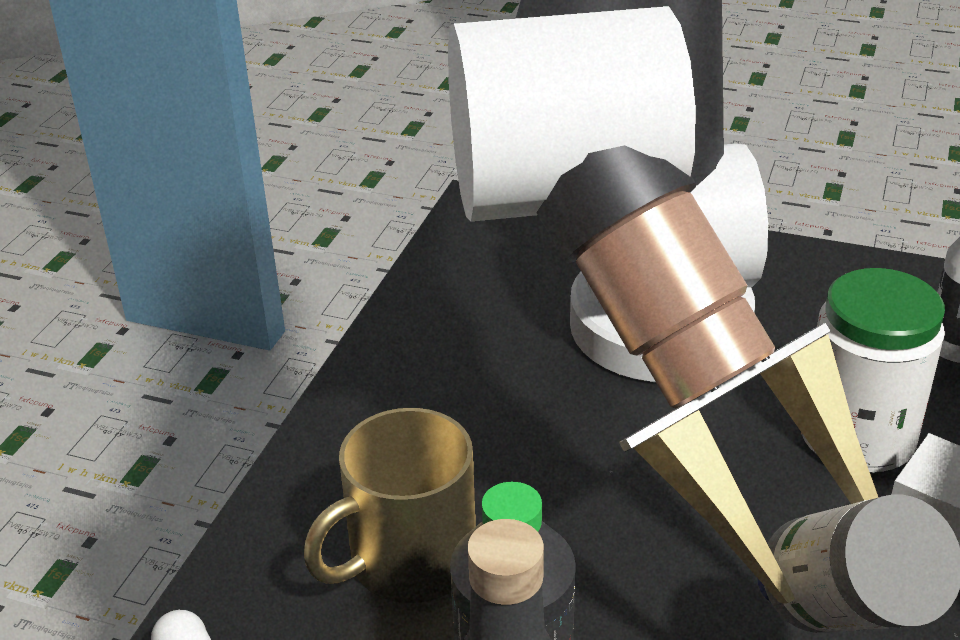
From where this photo was taken, how far away is the jar @ <884, 357>? 31.3 inches
What's farther from the viewpoint: the bottle @ <867, 566> or the mug @ <400, 528>? The mug
What's the camera depth reading for the surface at <924, 549>? 23.8 inches
How far into the scene is the surface at <233, 131>, counting from the camera? 79.4 inches
From where this photo was taken, how far away is the surface at <6, 146>? 114.6 inches
Depth ordering question: the surface at <710, 112> in front of the surface at <358, 25> relative to the camera? Reply YES or NO. YES
